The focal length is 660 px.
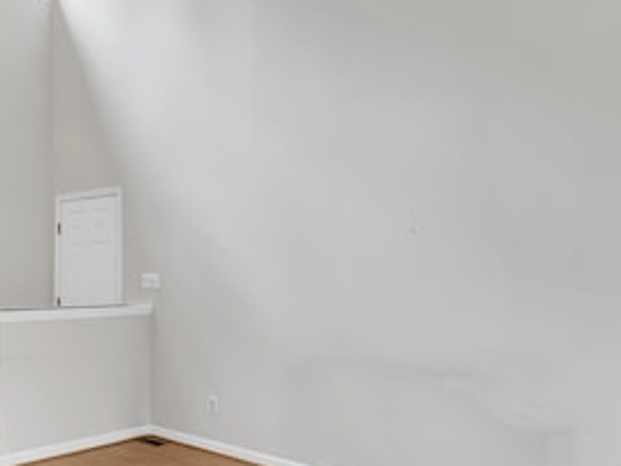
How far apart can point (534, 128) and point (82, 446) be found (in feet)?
11.9

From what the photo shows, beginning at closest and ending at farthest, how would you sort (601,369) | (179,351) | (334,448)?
(601,369) < (334,448) < (179,351)

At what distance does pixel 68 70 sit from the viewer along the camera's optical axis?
5975 mm

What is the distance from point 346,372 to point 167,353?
161 cm

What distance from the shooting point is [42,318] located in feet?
14.4

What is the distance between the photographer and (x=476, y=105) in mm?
3824

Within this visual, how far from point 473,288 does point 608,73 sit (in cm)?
119

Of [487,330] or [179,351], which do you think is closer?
[487,330]

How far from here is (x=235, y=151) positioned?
4.77m

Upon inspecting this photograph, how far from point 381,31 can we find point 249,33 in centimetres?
104

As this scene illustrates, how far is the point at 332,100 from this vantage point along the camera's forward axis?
4335 millimetres

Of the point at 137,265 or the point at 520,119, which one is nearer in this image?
the point at 520,119

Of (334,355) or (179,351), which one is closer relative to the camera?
(334,355)

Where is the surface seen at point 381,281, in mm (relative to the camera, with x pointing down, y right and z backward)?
(305, 392, -4098)

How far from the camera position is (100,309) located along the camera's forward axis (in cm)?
481

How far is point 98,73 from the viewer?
5.71 m

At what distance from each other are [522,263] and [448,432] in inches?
39.9

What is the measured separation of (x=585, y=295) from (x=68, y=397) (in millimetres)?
3372

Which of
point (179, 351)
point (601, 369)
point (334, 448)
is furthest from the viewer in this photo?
point (179, 351)

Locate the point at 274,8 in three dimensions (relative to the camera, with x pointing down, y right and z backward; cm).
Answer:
(-151, -28, -463)

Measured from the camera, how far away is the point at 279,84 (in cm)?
457

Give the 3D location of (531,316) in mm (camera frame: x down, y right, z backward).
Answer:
(441, 1087, -3605)

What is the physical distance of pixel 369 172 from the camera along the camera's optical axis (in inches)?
164
